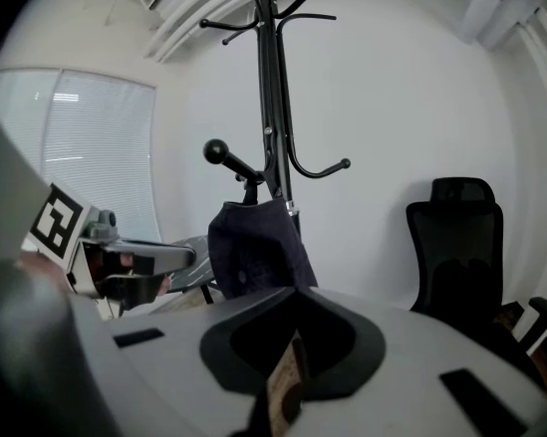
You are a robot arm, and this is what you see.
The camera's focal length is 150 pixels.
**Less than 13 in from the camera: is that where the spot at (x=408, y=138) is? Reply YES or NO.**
NO

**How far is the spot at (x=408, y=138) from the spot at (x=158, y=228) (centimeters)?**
about 208.6 cm

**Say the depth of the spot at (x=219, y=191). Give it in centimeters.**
about 115.1 cm

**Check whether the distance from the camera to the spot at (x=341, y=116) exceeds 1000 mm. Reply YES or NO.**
NO

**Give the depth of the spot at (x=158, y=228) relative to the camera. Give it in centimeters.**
about 137.2 cm

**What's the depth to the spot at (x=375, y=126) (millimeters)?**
about 590 mm

